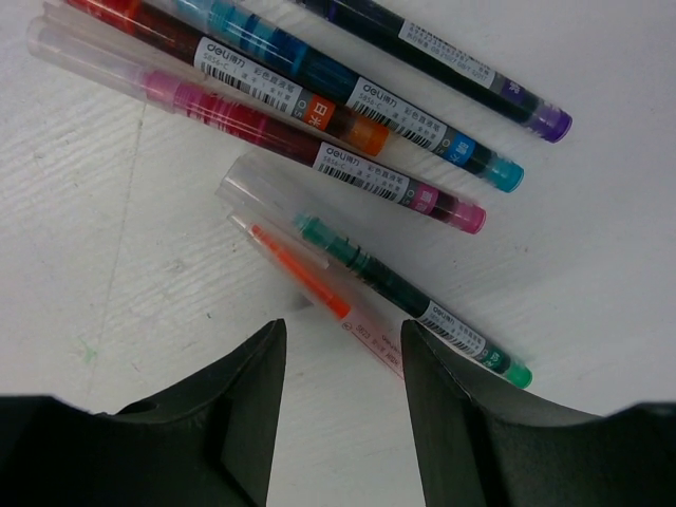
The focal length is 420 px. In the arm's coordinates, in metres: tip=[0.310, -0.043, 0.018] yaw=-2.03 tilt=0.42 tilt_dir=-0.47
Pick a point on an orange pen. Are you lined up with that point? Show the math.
Orange pen: at (317, 292)
Going straight down, the gripper lands at: (342, 306)
Error right in the image ≈ -0.008 m
Error up in the image ≈ 0.006 m
Image right, in the arm's axes = (cos(yaw), sin(yaw)) = (cos(-2.03), sin(-2.03)) = (-0.443, -0.896)
Image up, in the arm's axes = (-sin(yaw), cos(yaw)) = (0.896, -0.443)
Move = error right × image right + error up × image up = -0.008 × (-0.443, -0.896) + 0.006 × (0.896, -0.443) = (0.009, 0.005) m
New position = tip + move = (0.310, -0.043) + (0.009, 0.005) = (0.319, -0.038) m
Length of the move = √(0.009² + 0.005²) = 0.010 m
Lined up (within 0.02 m)? 0.010 < 0.02, so yes
